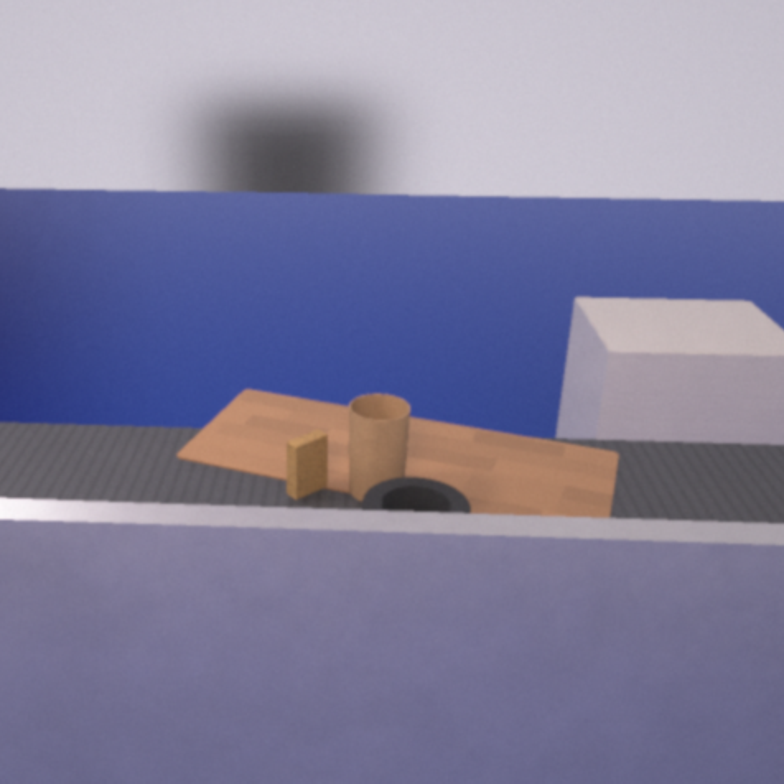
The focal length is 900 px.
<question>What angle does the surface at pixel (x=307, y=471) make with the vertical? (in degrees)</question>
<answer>0</answer>
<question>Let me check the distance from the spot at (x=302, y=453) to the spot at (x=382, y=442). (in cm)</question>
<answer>10</answer>
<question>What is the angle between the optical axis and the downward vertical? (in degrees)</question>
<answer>65</answer>
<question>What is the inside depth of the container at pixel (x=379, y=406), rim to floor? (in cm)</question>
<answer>11</answer>
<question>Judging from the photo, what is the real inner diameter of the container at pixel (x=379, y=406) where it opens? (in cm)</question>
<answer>7</answer>
